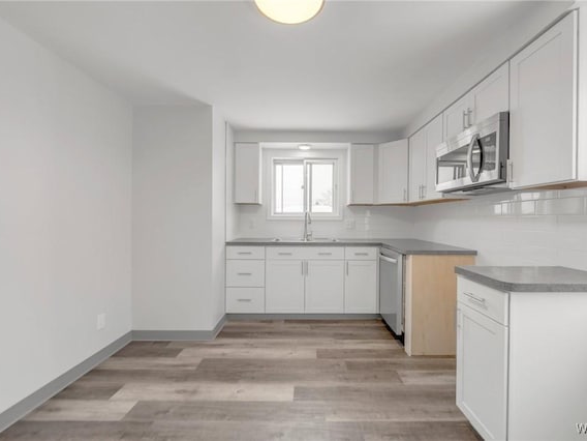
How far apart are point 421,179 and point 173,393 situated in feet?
9.36

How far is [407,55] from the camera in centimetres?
251

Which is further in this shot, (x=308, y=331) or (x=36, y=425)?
(x=308, y=331)

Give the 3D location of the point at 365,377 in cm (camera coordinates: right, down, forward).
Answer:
(54, 118, 277)

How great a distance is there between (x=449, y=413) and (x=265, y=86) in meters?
2.76

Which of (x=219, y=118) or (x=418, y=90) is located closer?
(x=418, y=90)

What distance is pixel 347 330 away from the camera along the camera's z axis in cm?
395

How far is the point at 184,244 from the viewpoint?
3.70 m

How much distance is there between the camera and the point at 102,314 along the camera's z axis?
3.21 metres

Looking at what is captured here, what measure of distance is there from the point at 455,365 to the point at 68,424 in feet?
8.88

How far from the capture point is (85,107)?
2.96 m

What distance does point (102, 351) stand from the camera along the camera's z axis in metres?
3.19

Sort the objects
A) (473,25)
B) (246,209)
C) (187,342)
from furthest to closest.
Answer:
(246,209)
(187,342)
(473,25)

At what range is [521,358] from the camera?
5.22 feet

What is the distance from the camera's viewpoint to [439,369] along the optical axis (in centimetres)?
290

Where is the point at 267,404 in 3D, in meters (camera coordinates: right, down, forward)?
(-0.17, 1.18, 2.39)

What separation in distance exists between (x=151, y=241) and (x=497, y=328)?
10.2 ft

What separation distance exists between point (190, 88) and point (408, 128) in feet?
8.41

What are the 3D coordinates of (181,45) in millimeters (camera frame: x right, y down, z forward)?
(-722, -1132, 2419)

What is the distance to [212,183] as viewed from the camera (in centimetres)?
370

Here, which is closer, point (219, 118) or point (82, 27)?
point (82, 27)

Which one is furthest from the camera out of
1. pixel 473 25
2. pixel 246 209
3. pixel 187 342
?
pixel 246 209

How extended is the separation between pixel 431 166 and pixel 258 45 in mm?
1891
